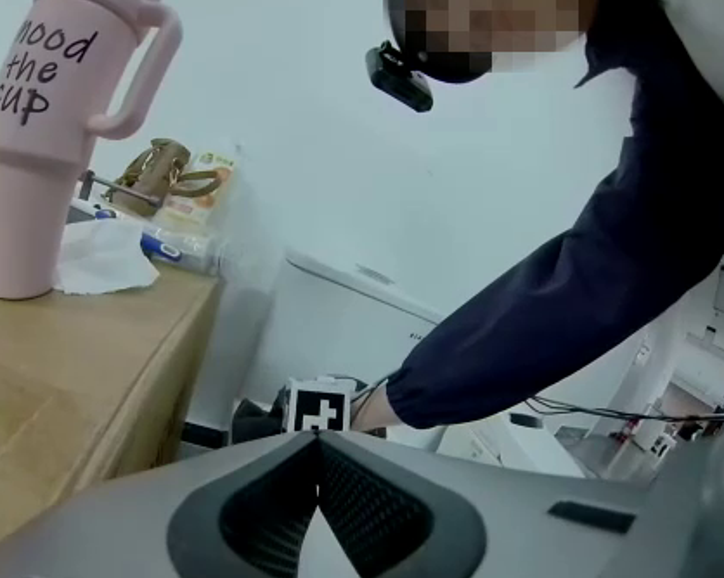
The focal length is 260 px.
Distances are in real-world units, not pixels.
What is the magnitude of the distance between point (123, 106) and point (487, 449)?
3.477 ft

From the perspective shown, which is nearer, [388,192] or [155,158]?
[155,158]

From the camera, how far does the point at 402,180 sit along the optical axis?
67.7cm

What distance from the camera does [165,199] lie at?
0.344 meters

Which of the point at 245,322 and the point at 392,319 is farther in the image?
the point at 245,322

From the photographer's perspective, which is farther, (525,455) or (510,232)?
(510,232)

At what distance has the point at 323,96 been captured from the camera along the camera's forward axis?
56.0 cm

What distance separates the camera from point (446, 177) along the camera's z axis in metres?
0.720

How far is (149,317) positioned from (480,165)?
0.886m

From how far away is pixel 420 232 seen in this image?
729 mm

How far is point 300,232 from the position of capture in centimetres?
61.7

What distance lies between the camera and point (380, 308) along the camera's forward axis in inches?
19.85

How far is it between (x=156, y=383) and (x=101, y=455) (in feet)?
0.197

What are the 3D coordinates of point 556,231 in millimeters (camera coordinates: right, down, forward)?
(771, -235, 937)

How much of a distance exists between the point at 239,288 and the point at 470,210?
690 millimetres

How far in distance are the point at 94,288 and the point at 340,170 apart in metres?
0.573

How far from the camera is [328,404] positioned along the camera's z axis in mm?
242

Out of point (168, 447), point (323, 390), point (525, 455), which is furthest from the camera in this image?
point (525, 455)

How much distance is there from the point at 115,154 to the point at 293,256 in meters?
0.513

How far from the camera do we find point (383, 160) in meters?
0.648

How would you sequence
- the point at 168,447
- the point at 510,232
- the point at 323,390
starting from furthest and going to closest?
the point at 510,232 > the point at 168,447 > the point at 323,390

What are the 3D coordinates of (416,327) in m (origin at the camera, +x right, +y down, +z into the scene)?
(0.116, 0.081, 0.549)

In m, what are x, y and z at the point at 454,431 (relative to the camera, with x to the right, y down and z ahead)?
(0.356, 0.517, 0.877)
